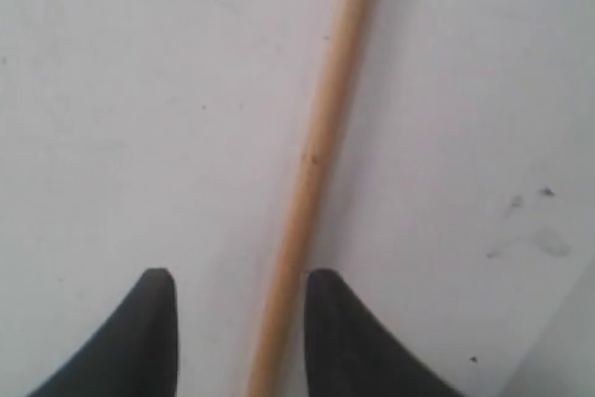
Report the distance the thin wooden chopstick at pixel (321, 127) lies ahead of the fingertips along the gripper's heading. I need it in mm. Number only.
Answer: 42
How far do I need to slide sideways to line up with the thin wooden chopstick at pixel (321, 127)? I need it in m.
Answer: right: 0.021
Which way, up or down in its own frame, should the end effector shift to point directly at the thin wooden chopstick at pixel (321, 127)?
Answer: up
